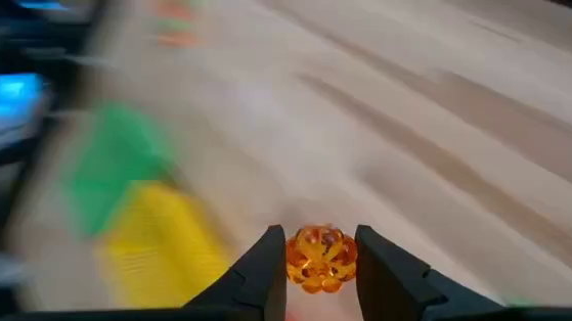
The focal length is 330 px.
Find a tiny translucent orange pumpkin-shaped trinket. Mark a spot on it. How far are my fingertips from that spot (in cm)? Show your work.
Where the fingertips would meet: at (327, 240), depth ≈ 10.9 cm
Tiny translucent orange pumpkin-shaped trinket: at (321, 249), depth ≈ 10.1 cm
Forward = object depth - fingertip depth = 10.1 - 10.9 = -0.8 cm
Right of the fingertips ≈ -0.2 cm
Down from the fingertips ≈ 0.2 cm
Total distance = sqrt(forward^2 + right^2 + down^2) = sqrt((-0.8)^2 + (-0.2)^2 + 0.2^2) = 0.8 cm
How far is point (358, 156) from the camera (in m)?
0.292
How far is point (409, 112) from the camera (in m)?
0.273
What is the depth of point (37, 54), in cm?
51.7
